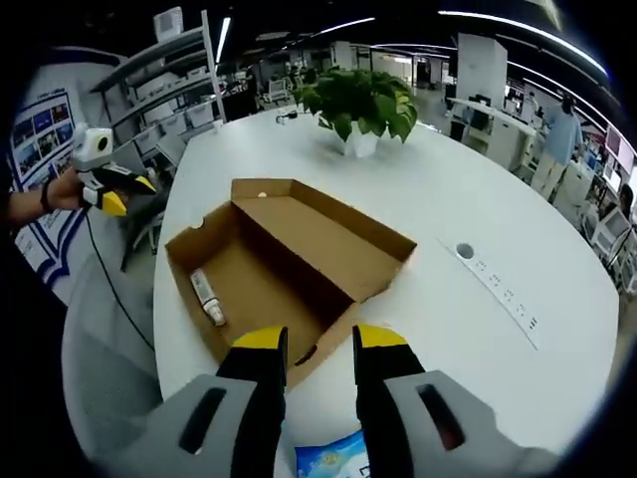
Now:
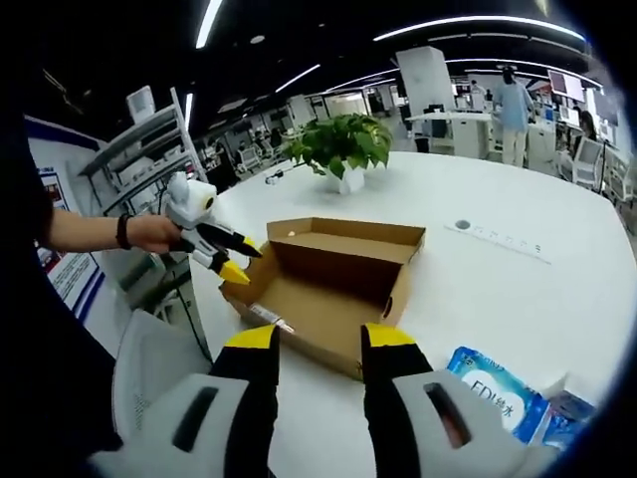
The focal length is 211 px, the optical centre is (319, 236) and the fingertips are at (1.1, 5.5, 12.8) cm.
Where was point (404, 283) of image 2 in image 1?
[349, 320]
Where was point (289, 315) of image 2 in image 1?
[228, 294]
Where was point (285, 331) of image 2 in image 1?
[209, 316]
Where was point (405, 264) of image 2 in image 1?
[358, 301]
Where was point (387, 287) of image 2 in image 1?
[334, 315]
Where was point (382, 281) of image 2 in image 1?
[332, 303]
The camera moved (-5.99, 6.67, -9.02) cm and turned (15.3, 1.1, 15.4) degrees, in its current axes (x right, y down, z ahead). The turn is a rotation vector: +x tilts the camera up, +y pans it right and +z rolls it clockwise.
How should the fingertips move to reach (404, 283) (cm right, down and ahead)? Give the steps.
In image 1: (349, 320)
Lens distortion: small
Without the rotation = (349, 320) rotated by (-15.3, -1.1, -15.4) degrees = (382, 381)
Parallax in y = 381 - 283 = 98 px
Pixels from centre = 381 - 236 = 145 px
Depth = (focal length * move down - pixels from centre * move ahead) / parallax = (211 * 6.67 - 145 * (-9.02)) / 98 = (1407.37 - (-1307.9)) / 98 = 2715.27 / 98 = 27.7 cm
Right of the camera ≈ 12.2 cm
Down from the camera ≈ 6.8 cm
Offset = (right, down, depth) - fingertips = (12.2, 6.8, 27.7) - (1.1, 5.5, 12.8) = (11.1, 1.3, 14.9) cm
Is that point where the fingertips would close? no
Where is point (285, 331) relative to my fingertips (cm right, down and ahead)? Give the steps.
In image 1: (209, 316)
Lens distortion: too large to triangulate
Depth by eye ≈ 25.3 cm
Right of the camera ≈ -4.5 cm
Down from the camera ≈ 12.4 cm
Offset = (right, down, depth) - fingertips = (-4.5, 12.4, 25.3) - (1.1, 5.5, 12.8) = (-5.6, 6.9, 12.5) cm
Is that point where the fingertips would close? no
